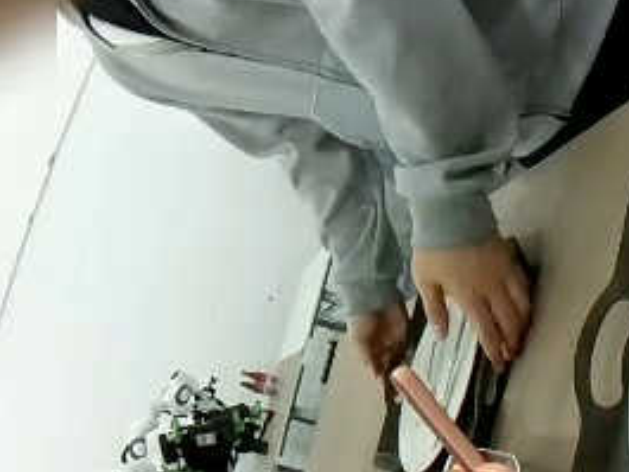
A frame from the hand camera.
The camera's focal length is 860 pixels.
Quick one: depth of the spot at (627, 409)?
0.59 m

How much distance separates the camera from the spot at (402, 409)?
1.18 m

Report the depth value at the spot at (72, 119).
4.94 m

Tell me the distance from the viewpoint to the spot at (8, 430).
4.64 m

